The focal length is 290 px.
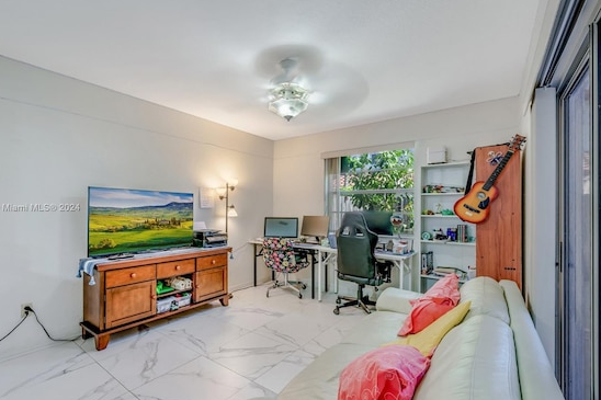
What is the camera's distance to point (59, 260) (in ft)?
8.68

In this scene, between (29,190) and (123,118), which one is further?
(123,118)

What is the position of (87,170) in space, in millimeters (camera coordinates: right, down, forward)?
(-2154, -295, 2843)

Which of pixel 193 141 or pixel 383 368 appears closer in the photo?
pixel 383 368

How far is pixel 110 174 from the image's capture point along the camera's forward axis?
3.02m

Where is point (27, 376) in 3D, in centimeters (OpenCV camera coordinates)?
(-205, 133, 206)

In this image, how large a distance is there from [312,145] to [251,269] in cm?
226

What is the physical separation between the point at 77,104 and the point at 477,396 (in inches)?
143

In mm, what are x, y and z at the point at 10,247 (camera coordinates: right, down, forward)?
(-2477, 404, 2363)

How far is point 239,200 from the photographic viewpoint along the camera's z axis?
4.50 m

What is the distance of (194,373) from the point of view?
2.18 m

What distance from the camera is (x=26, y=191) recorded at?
2467 mm

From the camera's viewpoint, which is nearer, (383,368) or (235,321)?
(383,368)

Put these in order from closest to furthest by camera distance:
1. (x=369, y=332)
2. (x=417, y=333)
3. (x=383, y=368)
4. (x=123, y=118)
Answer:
(x=383, y=368)
(x=417, y=333)
(x=369, y=332)
(x=123, y=118)

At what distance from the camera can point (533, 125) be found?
1986 millimetres

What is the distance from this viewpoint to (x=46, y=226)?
2570 millimetres

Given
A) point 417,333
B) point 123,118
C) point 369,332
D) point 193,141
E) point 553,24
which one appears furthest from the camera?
point 193,141

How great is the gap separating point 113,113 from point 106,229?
4.09 feet

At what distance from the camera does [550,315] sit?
180 cm

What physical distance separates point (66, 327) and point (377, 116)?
13.9 feet

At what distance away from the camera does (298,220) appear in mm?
4806

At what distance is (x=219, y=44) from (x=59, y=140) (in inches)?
72.6

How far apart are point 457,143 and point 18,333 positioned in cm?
487
